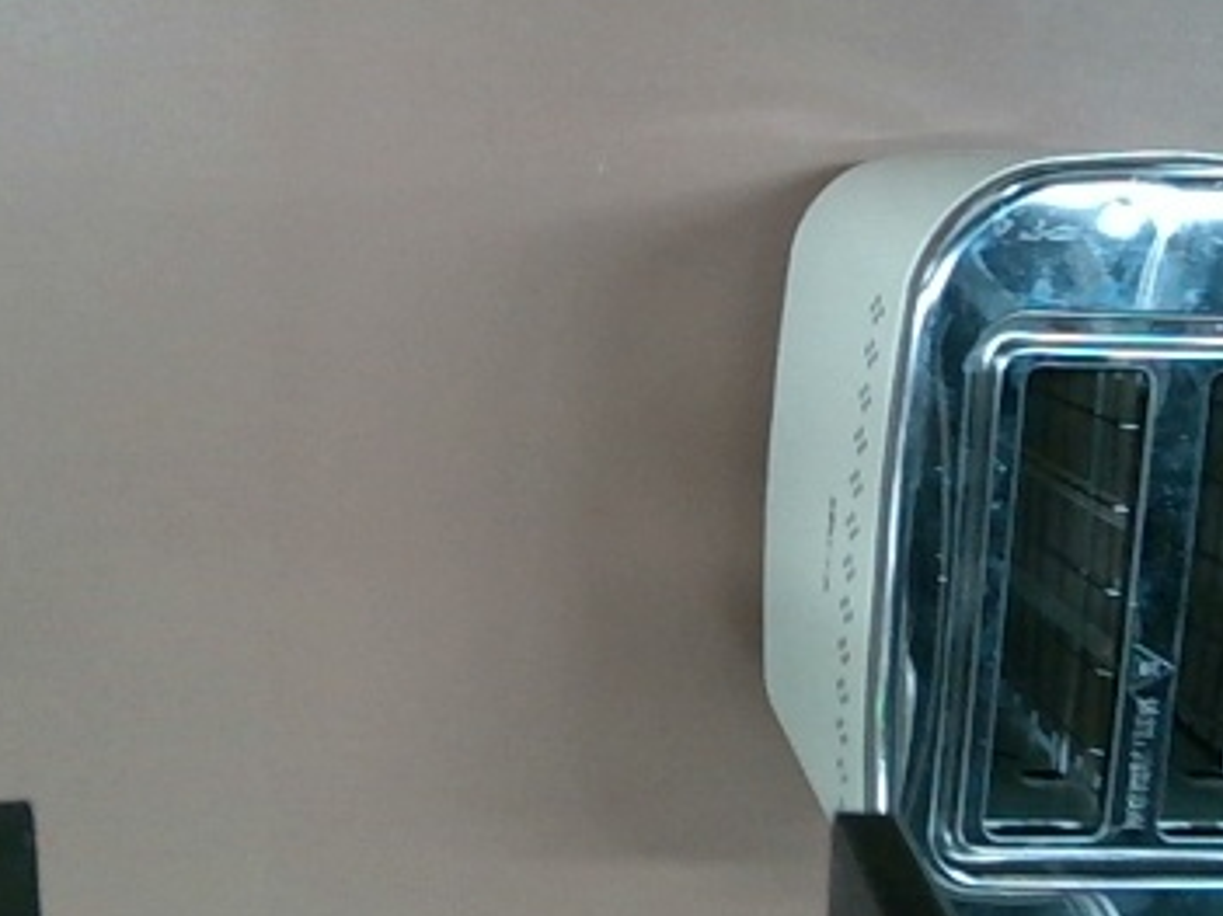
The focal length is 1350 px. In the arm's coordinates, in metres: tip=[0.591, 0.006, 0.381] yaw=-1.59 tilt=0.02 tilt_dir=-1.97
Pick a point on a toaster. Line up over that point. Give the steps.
Toaster: pixel (1137, 572)
Spot straight below the gripper: (480, 379)
Error right in the picture ≈ 0.189 m
Error up in the picture ≈ -0.032 m
Picture right, in the arm's axes = (cos(yaw), sin(yaw)) = (cos(-1.59), sin(-1.59)) = (-0.019, -1.000)
Picture up, in the arm's axes = (-sin(yaw), cos(yaw)) = (1.000, -0.019)
Move = error right × picture right + error up × picture up = 0.189 × (-0.019, -1.000) + (-0.032) × (1.000, -0.019) = (-0.036, -0.188) m
Target = tip + move = (0.591, 0.006) + (-0.036, -0.188) = (0.555, -0.182) m
Length of the move = √((-0.036)² + (-0.188)²) = 0.191 m
Lined up already (within 0.02 m)? 0.191 ≥ 0.02, so no
